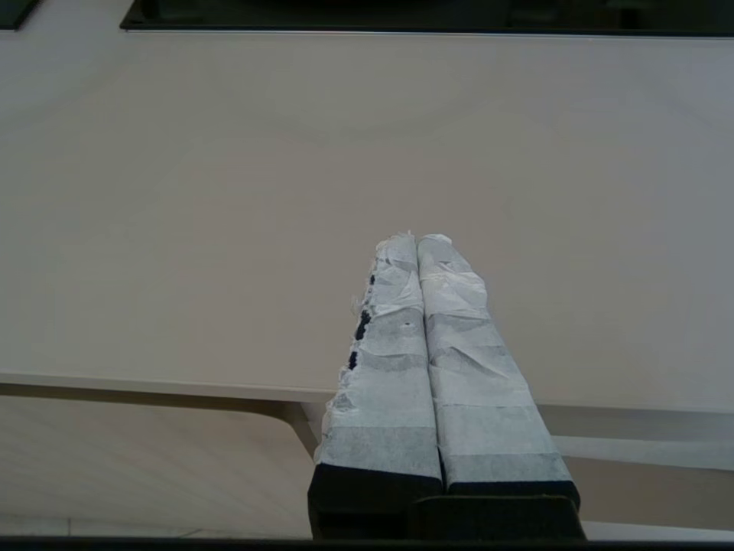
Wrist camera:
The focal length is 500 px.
<question>What distance is the spot at pixel (715, 298) from the camera at?</question>
<answer>24.5 cm</answer>
<question>What distance is the spot at pixel (63, 180) from the camera at?</question>
<answer>31.2 cm</answer>
<question>What distance is the spot at pixel (330, 373) from the camera at?</question>
<answer>23.1 cm</answer>
<question>What distance is the spot at pixel (498, 212) from the camera at?</question>
<answer>28.2 cm</answer>
<question>What distance is the spot at pixel (21, 141) from the camera at?</question>
<answer>33.3 cm</answer>
